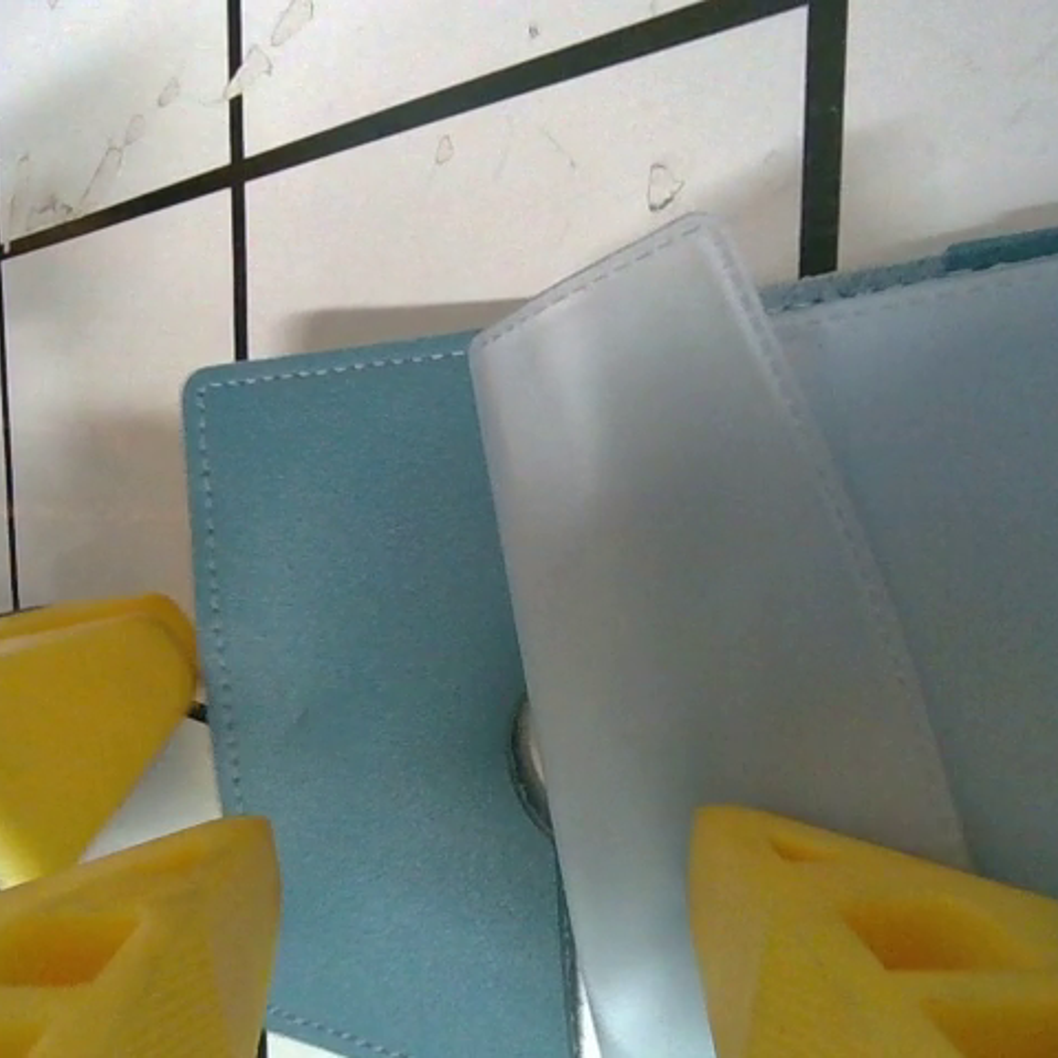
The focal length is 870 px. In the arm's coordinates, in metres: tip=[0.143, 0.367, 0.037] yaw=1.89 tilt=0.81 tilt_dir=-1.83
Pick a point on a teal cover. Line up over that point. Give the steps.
Teal cover: pixel (353, 640)
Spot straight below the gripper: (540, 829)
Offset right in the picture ≈ -0.027 m
Offset up in the picture ≈ 0.020 m
Picture right, in the arm's axes = (cos(yaw), sin(yaw)) = (cos(1.89), sin(1.89)) = (-0.314, 0.949)
Picture up, in the arm's axes = (-sin(yaw), cos(yaw)) = (-0.949, -0.314)
Move = offset right × picture right + offset up × picture up = -0.027 × (-0.314, 0.949) + 0.020 × (-0.949, -0.314) = (-0.011, -0.032) m
Target = tip + move = (0.143, 0.367) + (-0.011, -0.032) = (0.132, 0.335) m
Length of the move = √((-0.011)² + (-0.032)²) = 0.034 m
Lined up before moving (within 0.02 m)? 0.034 ≥ 0.02, so no
